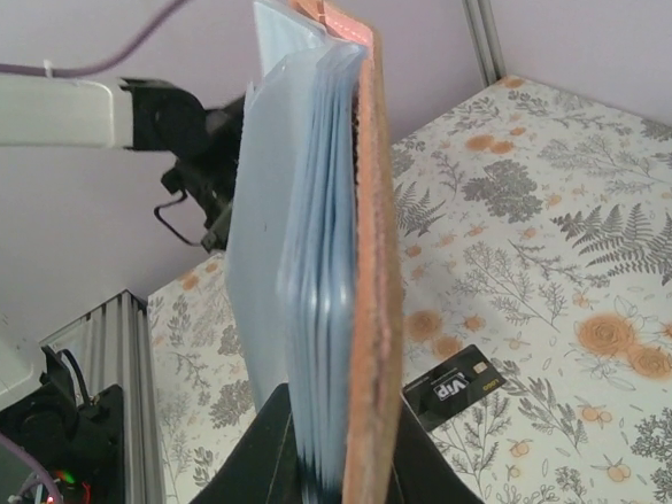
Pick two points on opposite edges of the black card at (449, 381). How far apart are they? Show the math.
Physical size ≈ 4.8 cm
Opposite edges: (439, 364), (466, 407)
Apparent size = sqrt((466 - 439)^2 + (407 - 364)^2) = 51 px
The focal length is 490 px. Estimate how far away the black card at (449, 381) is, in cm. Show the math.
Depth = focal length * physical size / apparent size = 490 * 4.8 / 51 = 46.1 cm
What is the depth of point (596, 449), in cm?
37.2
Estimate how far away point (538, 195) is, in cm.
59.4
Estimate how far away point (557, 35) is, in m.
0.680
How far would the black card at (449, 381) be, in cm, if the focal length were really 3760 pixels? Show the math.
Depth = focal length * physical size / apparent size = 3760 * 4.8 / 51 = 353.9 cm
